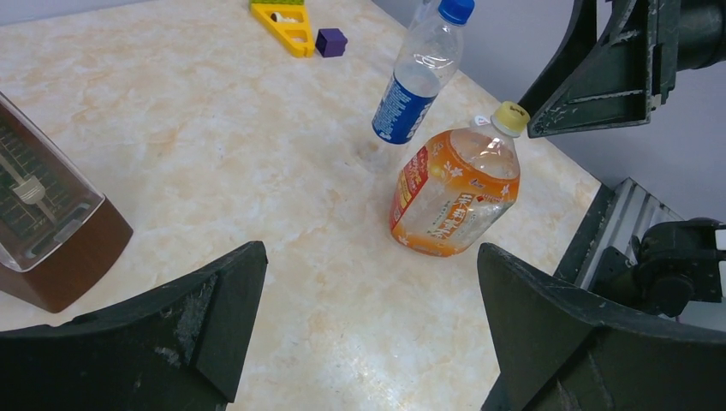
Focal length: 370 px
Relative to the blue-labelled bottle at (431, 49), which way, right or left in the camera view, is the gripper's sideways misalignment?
left

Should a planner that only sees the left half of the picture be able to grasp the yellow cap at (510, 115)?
no

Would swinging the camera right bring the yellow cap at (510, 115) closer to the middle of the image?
yes

